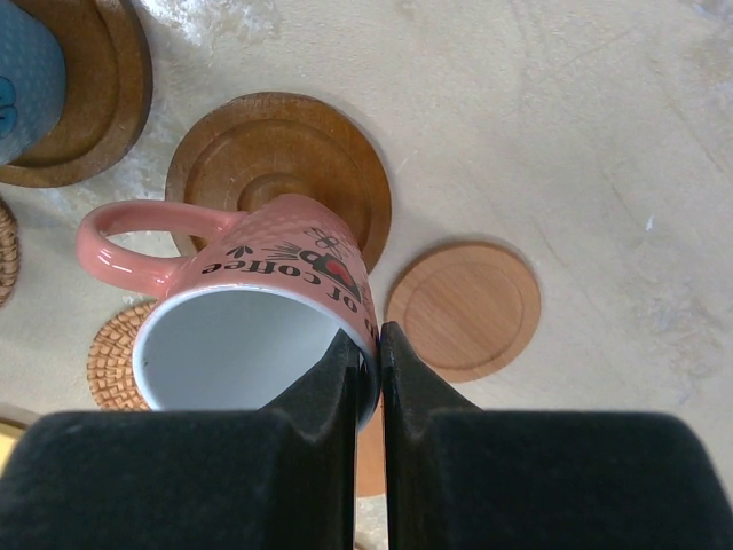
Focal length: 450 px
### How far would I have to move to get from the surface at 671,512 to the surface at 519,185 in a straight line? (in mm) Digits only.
222

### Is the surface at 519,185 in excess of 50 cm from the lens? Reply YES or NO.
NO.

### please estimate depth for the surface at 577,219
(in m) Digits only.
0.245

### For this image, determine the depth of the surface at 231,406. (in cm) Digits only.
14.7

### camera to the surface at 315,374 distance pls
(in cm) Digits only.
9.8

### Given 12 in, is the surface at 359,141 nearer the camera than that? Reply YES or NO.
YES.

